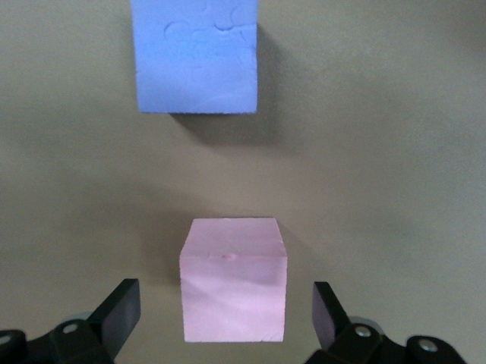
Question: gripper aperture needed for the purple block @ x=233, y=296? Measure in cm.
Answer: My estimate is 6 cm.

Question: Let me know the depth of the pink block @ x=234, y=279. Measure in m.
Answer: The depth is 0.16 m.

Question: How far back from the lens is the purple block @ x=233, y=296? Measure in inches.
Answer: 6 in.

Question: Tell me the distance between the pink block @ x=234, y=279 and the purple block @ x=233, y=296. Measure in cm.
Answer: ~1 cm

